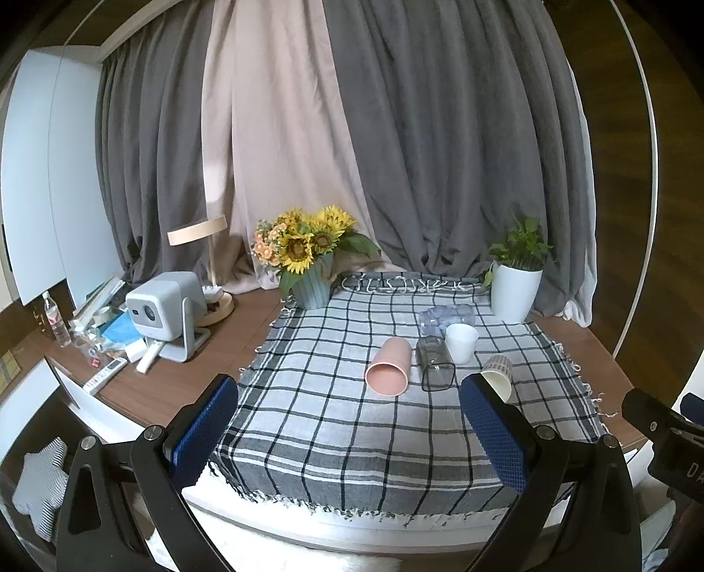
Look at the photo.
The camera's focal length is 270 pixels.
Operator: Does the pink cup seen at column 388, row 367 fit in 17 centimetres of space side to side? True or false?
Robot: true
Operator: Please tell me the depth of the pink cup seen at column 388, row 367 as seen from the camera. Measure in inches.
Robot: 18.0 inches
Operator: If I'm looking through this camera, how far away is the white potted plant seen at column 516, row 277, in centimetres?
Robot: 55.9 centimetres
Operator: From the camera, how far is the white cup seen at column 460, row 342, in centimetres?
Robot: 48.4 centimetres
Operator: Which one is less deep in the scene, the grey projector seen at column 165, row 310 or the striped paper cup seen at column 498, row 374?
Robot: the striped paper cup
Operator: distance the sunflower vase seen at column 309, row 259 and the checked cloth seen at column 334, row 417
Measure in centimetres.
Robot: 34.0 centimetres
